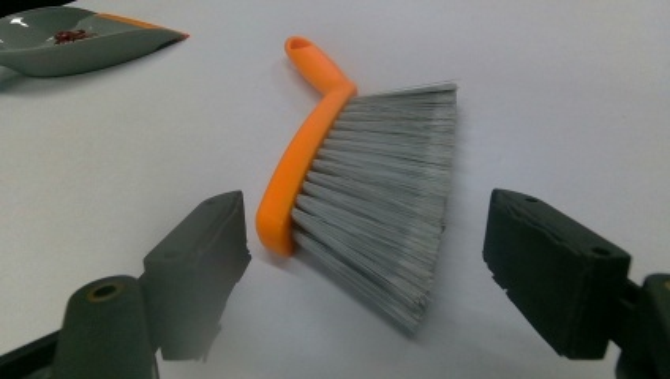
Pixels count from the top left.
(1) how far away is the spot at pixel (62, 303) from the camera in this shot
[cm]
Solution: about 14.3 cm
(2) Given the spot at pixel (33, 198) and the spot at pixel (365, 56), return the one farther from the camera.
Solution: the spot at pixel (365, 56)
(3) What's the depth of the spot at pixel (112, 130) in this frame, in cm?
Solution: about 23.5 cm
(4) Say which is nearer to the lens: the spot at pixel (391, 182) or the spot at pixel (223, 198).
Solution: the spot at pixel (223, 198)
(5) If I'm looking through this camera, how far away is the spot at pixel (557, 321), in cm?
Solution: about 7.0 cm
